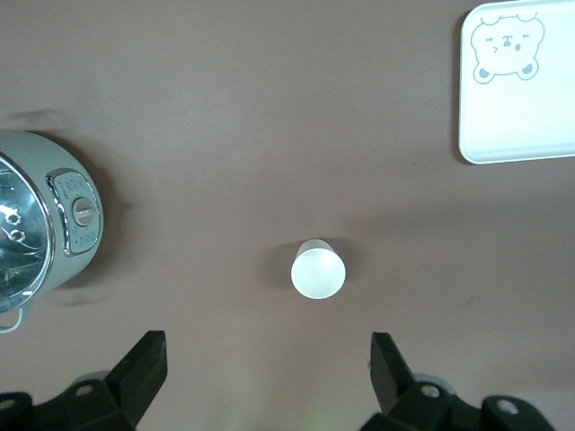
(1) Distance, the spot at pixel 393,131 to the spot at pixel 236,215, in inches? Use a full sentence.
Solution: The 3D distance between the spot at pixel 393,131 and the spot at pixel 236,215 comes to 10.9 in.
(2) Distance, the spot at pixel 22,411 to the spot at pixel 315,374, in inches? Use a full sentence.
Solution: The 3D distance between the spot at pixel 22,411 and the spot at pixel 315,374 comes to 23.2 in.
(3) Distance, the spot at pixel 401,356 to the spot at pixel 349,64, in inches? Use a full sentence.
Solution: The 3D distance between the spot at pixel 401,356 and the spot at pixel 349,64 comes to 18.7 in.
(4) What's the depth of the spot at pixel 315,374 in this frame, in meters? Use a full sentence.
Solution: From the viewpoint of this photo, the spot at pixel 315,374 is 0.626 m away.
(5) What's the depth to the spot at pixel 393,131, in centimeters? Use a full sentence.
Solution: The spot at pixel 393,131 has a depth from the camera of 52.9 cm.
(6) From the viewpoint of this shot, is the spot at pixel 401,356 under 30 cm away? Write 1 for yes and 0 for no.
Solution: 1
